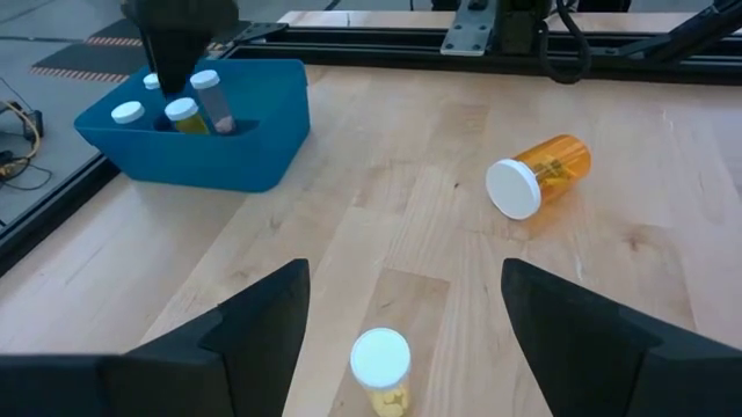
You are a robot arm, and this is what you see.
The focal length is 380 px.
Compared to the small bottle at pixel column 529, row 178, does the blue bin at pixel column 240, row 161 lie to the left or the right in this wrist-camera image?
Left.
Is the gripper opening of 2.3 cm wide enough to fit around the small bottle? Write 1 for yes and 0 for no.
0
